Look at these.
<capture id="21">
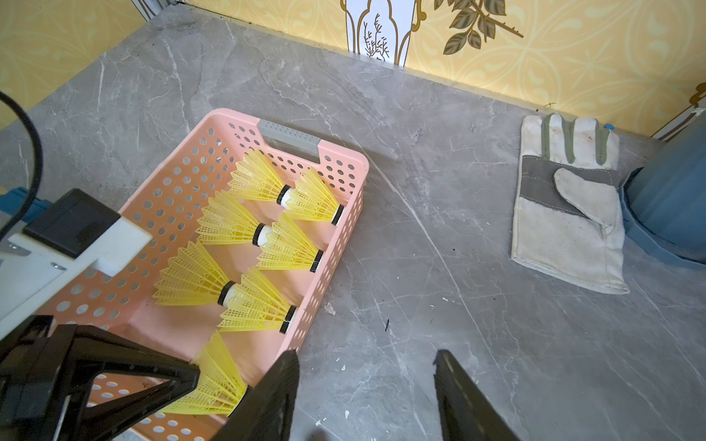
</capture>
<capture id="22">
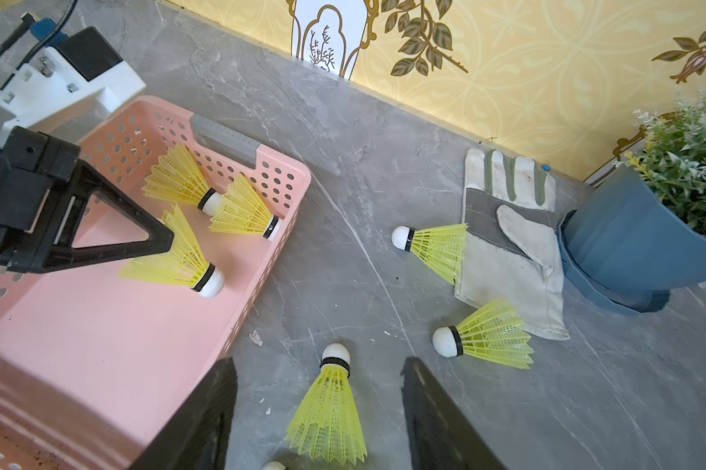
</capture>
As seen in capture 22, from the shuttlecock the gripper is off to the left.
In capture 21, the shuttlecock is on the left.
